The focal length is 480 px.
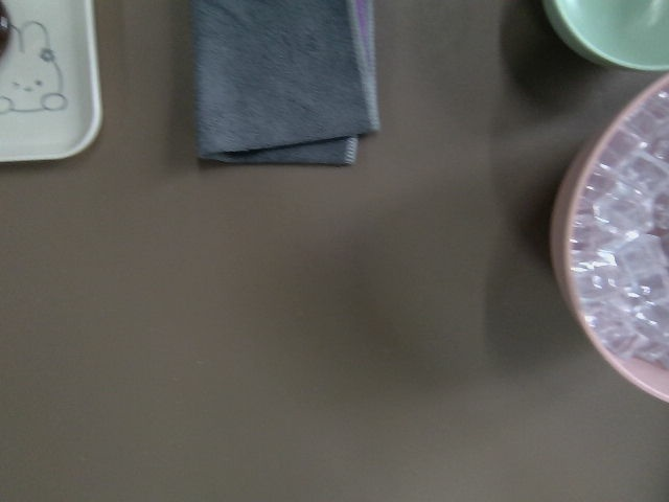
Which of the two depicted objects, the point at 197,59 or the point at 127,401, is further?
the point at 127,401

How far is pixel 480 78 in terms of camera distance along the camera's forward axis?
339 millimetres

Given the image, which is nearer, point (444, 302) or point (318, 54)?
point (318, 54)

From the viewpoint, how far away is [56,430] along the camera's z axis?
386mm

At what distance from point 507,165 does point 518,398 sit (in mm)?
176

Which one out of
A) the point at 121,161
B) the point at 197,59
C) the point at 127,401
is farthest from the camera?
the point at 127,401

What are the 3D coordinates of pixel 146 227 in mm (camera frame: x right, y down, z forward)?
(-142, -16, 362)

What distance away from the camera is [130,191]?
0.360 m

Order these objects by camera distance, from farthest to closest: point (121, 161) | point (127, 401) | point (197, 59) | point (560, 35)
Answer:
point (127, 401), point (121, 161), point (197, 59), point (560, 35)

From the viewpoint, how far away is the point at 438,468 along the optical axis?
37.7 centimetres

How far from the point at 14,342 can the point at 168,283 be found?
13.5 cm

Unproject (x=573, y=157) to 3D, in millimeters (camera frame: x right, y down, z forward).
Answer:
(168, -65, 342)

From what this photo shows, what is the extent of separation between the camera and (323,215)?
356 mm

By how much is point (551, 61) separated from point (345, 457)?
1.081ft

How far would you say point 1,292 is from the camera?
0.374 meters

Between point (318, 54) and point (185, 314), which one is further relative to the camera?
point (185, 314)

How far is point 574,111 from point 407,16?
13.5 centimetres

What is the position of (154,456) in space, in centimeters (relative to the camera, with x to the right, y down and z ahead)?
(-14.5, 16.5, 38.5)

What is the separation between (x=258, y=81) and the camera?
0.335 m

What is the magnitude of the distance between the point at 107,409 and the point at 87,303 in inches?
3.38

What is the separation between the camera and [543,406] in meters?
0.367

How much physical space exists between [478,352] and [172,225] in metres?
0.248

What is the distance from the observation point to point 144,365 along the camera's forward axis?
0.376m
